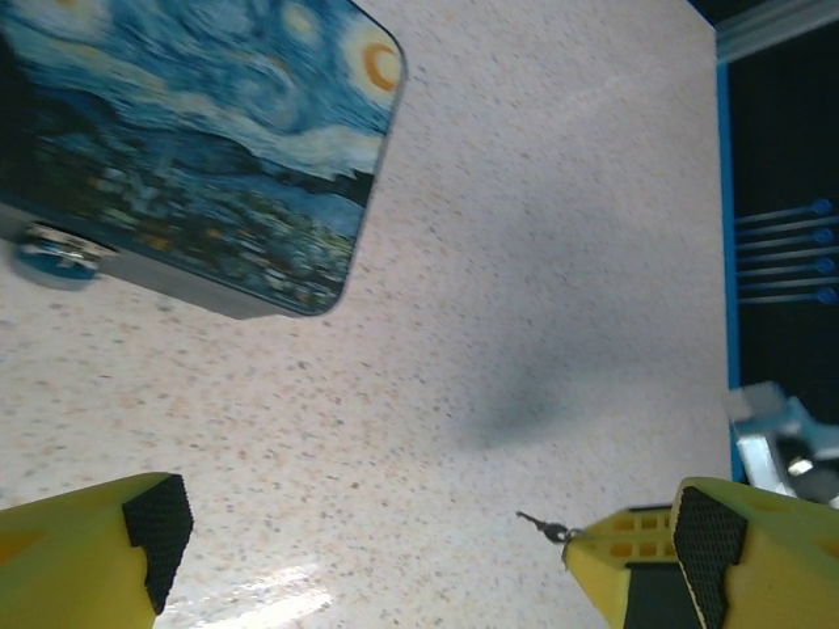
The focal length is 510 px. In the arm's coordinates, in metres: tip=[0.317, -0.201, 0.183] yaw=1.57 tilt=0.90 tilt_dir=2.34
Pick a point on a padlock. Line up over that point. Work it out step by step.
Padlock: at (55, 258)
Going straight down, the gripper lands at: (166, 423)
Offset right in the image: about -0.047 m
Offset up in the image: about 0.061 m
Image right, in the arm's axes = (cos(yaw), sin(yaw)) = (cos(1.57), sin(1.57)) = (0.001, 1.000)
Image up, in the arm's axes = (-sin(yaw), cos(yaw)) = (-1.000, 0.001)
Move = offset right * image right + offset up * image up = -0.047 * (0.001, 1.000) + 0.061 * (-1.000, 0.001) = (-0.061, -0.047) m
New position = tip + move = (0.317, -0.201) + (-0.061, -0.047) = (0.256, -0.248) m
Distance to move = sqrt((-0.061)^2 + (-0.047)^2) = 0.077 m
Lined up before the move (within 0.02 m)? 0.077 >= 0.02, so no
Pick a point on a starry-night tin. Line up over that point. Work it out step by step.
Starry-night tin: at (197, 144)
Going straight down, the gripper lands at: (166, 423)
Offset right in the image: about -0.015 m (measured parallel to the ground, though from here the point appears right of the landing spot)
Offset up in the image: about 0.096 m
Image right, in the arm's axes = (cos(yaw), sin(yaw)) = (cos(1.57), sin(1.57)) = (0.001, 1.000)
Image up, in the arm's axes = (-sin(yaw), cos(yaw)) = (-1.000, 0.001)
Move = offset right * image right + offset up * image up = -0.015 * (0.001, 1.000) + 0.096 * (-1.000, 0.001) = (-0.096, -0.015) m
New position = tip + move = (0.317, -0.201) + (-0.096, -0.015) = (0.221, -0.216) m
Distance to move = sqrt((-0.096)^2 + (-0.015)^2) = 0.097 m
Lined up before the move (within 0.02 m)? 0.097 >= 0.02, so no
